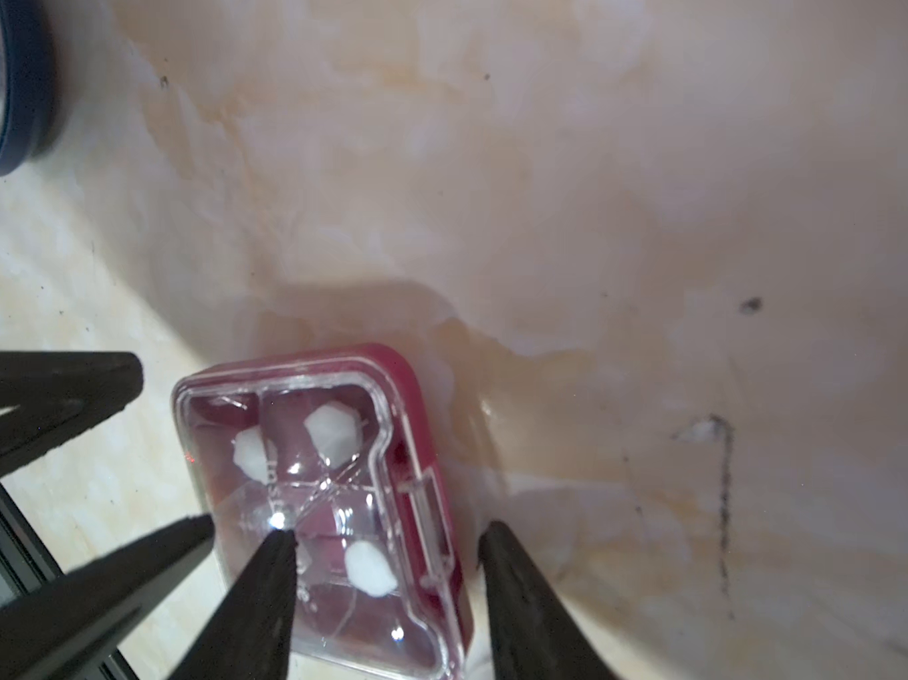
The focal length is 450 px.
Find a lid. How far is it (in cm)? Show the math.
Location: (305, 436)
Endpoints: (286, 357), (360, 669)
Size in pixels = √((360 − 286)² + (669 − 357)²) = 321 px
True size ≈ 7.0 cm
Distance = focal length × true size / size in pixels = 450 × 7.0 / 321 = 9.8 cm
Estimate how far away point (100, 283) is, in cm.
15.5
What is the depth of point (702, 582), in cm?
8.0
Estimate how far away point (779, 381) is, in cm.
7.0
